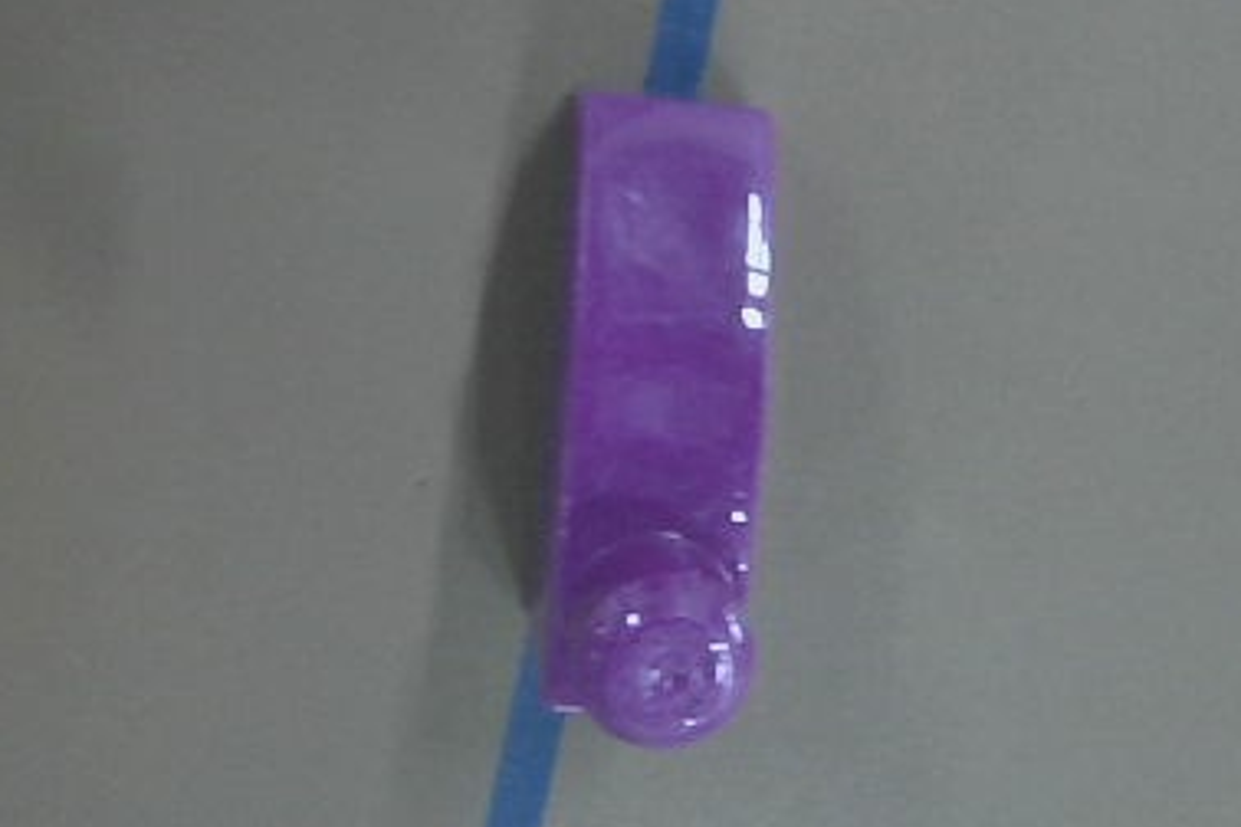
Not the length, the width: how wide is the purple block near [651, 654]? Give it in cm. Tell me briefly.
The real-world width of the purple block near [651, 654] is close to 3.1 cm.
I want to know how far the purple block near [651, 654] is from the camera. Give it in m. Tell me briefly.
The distance from the camera to the purple block near [651, 654] is 0.218 m.
